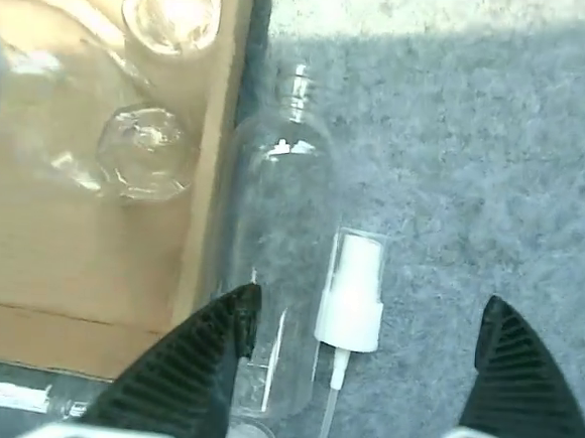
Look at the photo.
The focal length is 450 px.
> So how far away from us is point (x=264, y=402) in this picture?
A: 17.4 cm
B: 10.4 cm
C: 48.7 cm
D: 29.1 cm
A
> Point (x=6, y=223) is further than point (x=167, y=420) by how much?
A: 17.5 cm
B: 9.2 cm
B
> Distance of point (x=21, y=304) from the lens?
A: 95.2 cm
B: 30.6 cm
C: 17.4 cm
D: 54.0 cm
C
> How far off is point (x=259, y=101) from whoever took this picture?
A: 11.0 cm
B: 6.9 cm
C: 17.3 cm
C
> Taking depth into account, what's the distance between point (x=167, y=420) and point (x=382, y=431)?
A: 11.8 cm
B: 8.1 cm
A
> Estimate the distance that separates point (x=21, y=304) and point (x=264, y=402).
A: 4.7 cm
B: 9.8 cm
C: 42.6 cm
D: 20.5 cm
B
